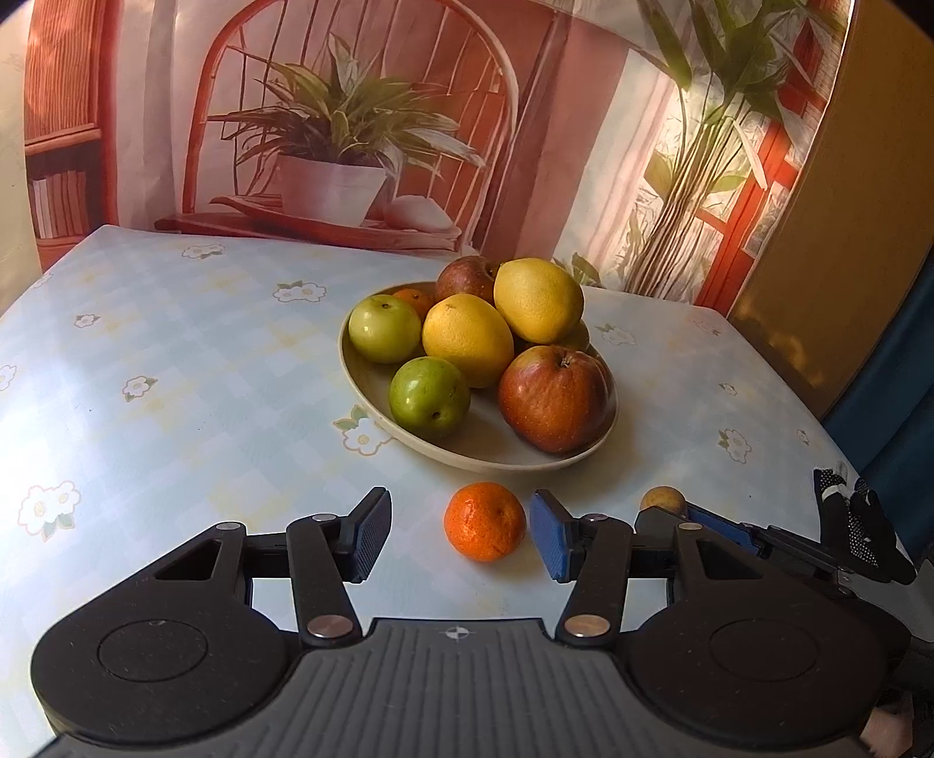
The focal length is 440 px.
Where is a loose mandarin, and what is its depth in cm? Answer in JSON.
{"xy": [485, 520], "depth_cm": 19.2}
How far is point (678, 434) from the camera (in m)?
0.326
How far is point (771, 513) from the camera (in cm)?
27.8
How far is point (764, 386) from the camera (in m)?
0.440
